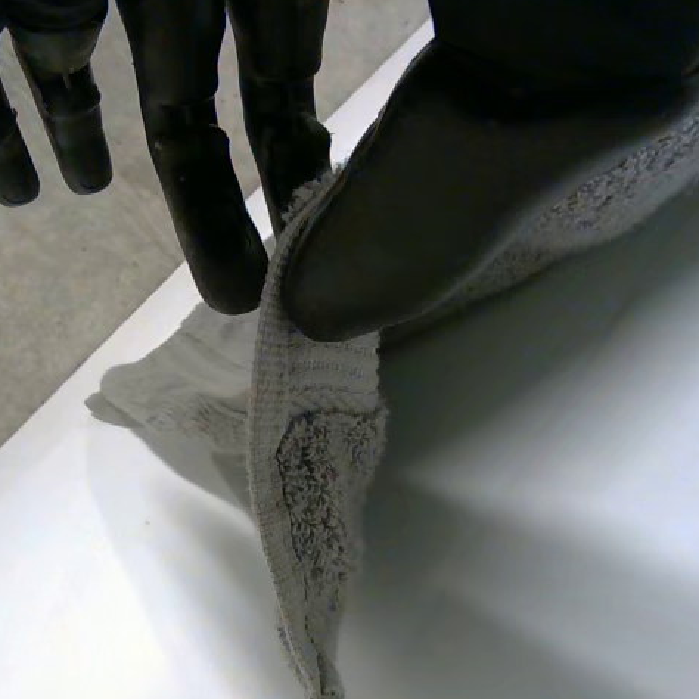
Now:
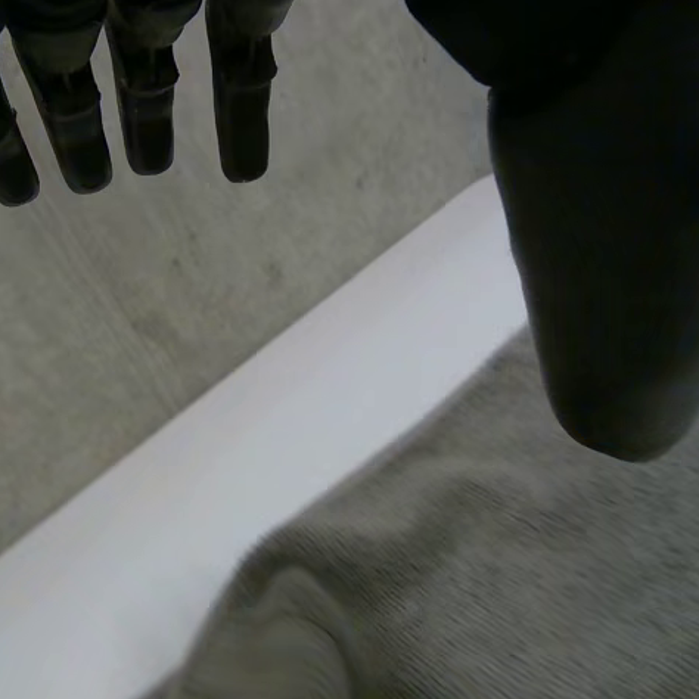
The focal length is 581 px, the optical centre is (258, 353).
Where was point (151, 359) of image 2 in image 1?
[146, 208]
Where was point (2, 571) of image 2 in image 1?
[39, 422]
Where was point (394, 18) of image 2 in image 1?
out of view
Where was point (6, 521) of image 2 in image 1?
[34, 380]
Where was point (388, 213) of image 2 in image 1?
[372, 27]
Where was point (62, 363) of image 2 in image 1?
[58, 220]
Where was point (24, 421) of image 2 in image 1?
[31, 282]
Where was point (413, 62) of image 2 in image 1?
out of view
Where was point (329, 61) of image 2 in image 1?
out of view
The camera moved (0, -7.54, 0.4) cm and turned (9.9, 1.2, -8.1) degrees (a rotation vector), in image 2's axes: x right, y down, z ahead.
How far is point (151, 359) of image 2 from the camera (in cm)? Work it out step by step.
In image 1: (146, 208)
Lens distortion: small
Without the rotation = (146, 208) rotated by (-9.9, -1.2, 8.1) degrees = (151, 296)
Shift in y = 296 - 359 = -63 px
Pixels from centre = 296 - 353 = -57 px
Depth = (focal length * move down - pixels from centre * move ahead) / shift = (581 * (-7.54) - (-57) * 0.4) / (-63) = (-4380.74 - (-22.8)) / (-63) = -4357.94 / (-63) = 69.2 cm
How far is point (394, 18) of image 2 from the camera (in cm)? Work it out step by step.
In image 1: out of view, so can't triangulate
Estimated depth ≈ 87.3 cm
